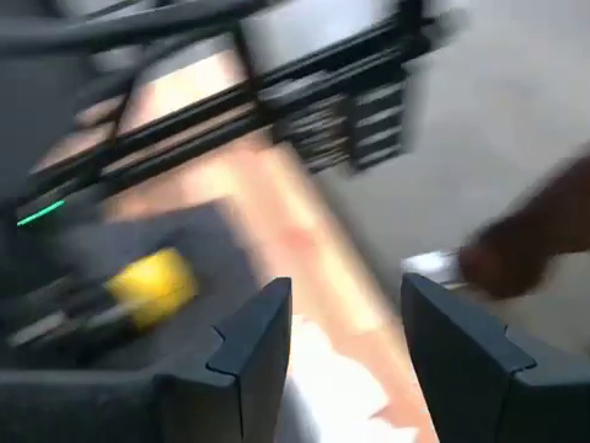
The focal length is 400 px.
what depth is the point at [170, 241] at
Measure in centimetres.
That's 36 centimetres.
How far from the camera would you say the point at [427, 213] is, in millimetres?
It's 1234 millimetres away.
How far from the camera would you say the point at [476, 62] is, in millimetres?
That's 1565 millimetres.
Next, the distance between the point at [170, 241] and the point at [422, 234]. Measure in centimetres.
~97 centimetres
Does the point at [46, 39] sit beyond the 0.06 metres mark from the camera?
yep
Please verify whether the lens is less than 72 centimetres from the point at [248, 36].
yep
